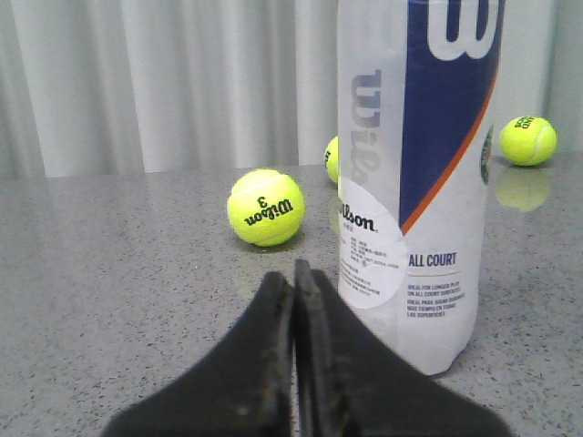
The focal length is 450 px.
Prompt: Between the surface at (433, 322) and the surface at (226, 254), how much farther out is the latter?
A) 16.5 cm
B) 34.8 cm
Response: A) 16.5 cm

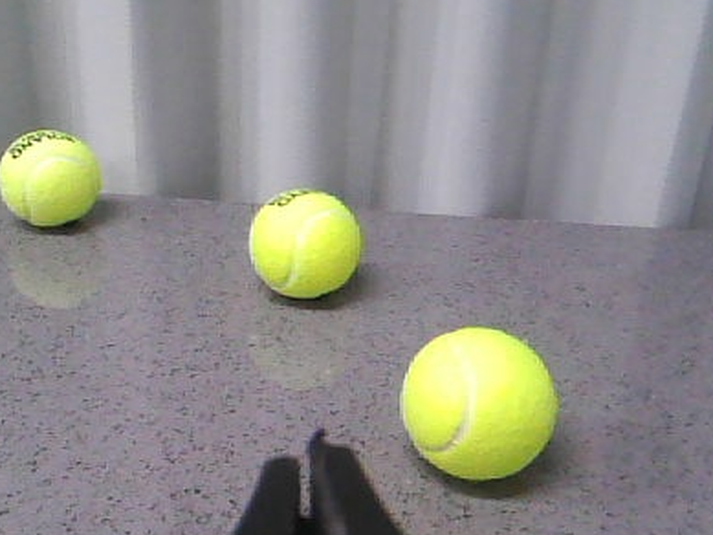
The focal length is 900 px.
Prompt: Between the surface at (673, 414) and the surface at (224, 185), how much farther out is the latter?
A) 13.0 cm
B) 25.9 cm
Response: B) 25.9 cm

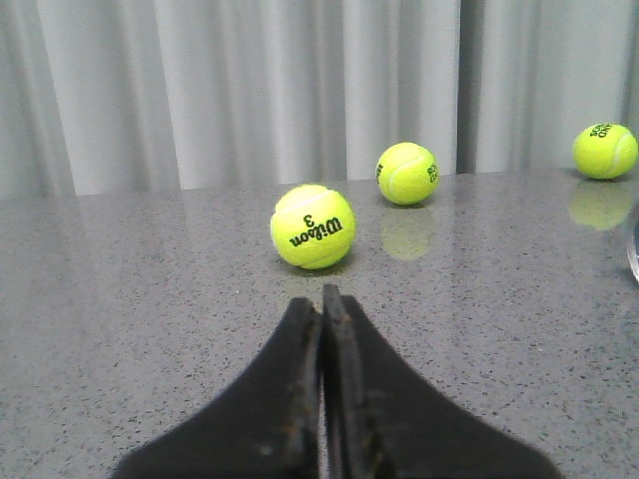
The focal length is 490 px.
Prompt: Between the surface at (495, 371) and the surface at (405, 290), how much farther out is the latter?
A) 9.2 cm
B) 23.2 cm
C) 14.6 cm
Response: A) 9.2 cm

